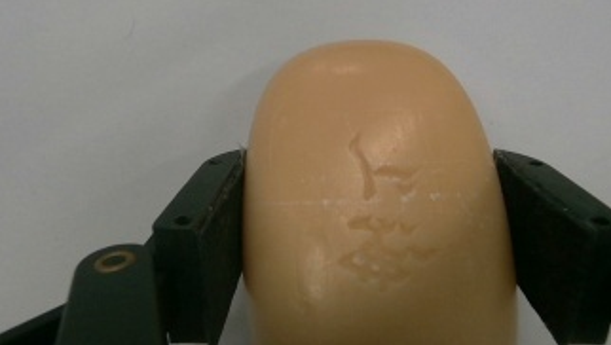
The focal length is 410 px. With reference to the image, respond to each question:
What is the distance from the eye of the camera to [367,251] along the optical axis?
0.07m

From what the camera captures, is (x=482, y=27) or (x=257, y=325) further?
(x=482, y=27)

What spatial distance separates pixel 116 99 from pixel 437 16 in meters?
0.11

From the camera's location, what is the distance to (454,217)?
0.08 m

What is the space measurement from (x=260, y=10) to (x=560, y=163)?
0.350ft

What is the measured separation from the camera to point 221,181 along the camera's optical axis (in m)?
0.08

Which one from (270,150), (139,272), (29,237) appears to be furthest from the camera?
(29,237)

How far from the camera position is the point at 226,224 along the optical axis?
8.0 centimetres

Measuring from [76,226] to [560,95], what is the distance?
0.15m

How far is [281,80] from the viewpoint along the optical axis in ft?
0.31

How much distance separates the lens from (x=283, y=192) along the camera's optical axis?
0.08 metres

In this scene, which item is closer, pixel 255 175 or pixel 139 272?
pixel 139 272

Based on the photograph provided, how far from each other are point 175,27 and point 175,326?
10.1 cm

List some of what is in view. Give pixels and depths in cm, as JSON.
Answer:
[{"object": "rounded peach-coloured soap bar", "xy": [380, 213], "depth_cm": 7.6}]

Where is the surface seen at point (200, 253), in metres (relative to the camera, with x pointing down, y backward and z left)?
(0.013, -0.068, 0.017)

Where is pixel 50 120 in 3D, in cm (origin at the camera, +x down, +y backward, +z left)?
(-1.6, -12.8, 7.7)

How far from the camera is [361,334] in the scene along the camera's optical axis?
0.234 ft

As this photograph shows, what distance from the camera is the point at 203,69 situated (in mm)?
132
